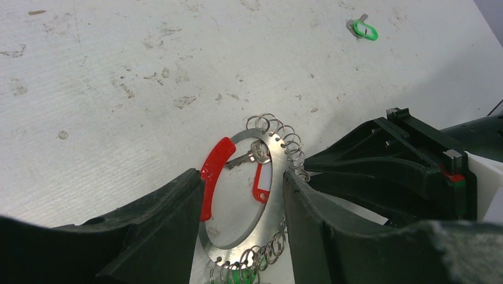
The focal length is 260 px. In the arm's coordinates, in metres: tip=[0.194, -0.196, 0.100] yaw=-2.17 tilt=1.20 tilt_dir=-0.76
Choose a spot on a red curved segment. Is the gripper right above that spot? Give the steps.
Red curved segment: pixel (224, 149)
Spot straight below the gripper: (206, 190)
Gap right in the picture ≈ 0.015 m
Gap up in the picture ≈ 0.038 m
Picture right, in the arm's axes = (cos(yaw), sin(yaw)) = (cos(-2.17), sin(-2.17)) = (-0.564, -0.826)
Picture up, in the arm's axes = (-sin(yaw), cos(yaw)) = (0.826, -0.564)
Move = gap right · picture right + gap up · picture up = 0.015 · (-0.564, -0.826) + 0.038 · (0.826, -0.564) = (0.023, -0.034) m
Goal = tip + move = (0.194, -0.196) + (0.023, -0.034) = (0.217, -0.230) m
Length of the move = √(0.023² + (-0.034)²) = 0.041 m
Lined up (within 0.02 m)? 0.041 ≥ 0.02, so no
